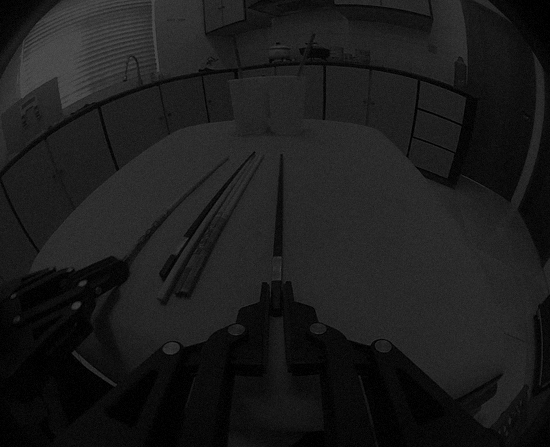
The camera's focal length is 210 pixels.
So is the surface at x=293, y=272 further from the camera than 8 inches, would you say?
No

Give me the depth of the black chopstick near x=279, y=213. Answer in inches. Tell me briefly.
Looks like 7.5 inches.

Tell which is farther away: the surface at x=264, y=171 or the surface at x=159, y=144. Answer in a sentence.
That's the surface at x=159, y=144.

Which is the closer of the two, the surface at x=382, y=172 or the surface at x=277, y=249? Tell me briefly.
The surface at x=277, y=249.

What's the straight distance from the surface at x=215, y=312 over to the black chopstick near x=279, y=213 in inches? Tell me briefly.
Roughly 4.1 inches in a straight line.

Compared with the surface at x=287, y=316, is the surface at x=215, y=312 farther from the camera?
Yes

